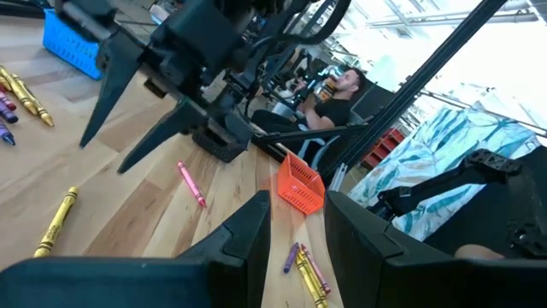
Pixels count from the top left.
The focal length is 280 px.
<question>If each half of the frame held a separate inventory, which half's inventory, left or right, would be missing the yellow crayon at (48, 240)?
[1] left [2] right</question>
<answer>[2]</answer>
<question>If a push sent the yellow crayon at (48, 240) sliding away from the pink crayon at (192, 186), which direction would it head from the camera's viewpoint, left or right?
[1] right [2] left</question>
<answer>[2]</answer>
